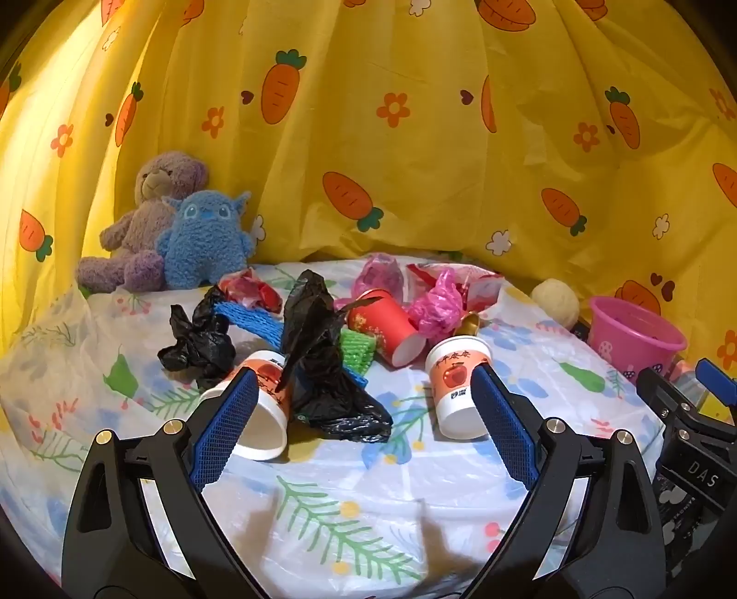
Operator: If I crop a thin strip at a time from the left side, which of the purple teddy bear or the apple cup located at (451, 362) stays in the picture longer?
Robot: the apple cup
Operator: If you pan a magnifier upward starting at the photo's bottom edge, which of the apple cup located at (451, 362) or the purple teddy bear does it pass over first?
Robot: the apple cup
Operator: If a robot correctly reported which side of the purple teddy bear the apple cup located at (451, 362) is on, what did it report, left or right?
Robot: right
